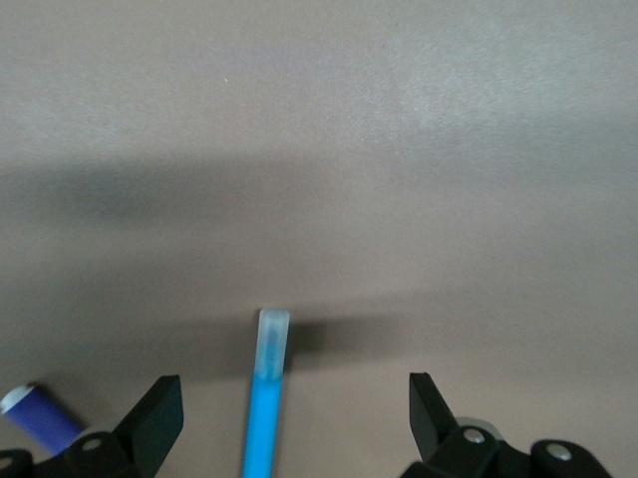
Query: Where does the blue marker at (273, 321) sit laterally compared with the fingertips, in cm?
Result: Left: 1.3 centimetres.
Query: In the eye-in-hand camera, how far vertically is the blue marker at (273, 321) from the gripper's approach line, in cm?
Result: Up: 1.5 centimetres.
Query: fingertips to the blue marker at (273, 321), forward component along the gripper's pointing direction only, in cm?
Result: Approx. 3.5 centimetres.
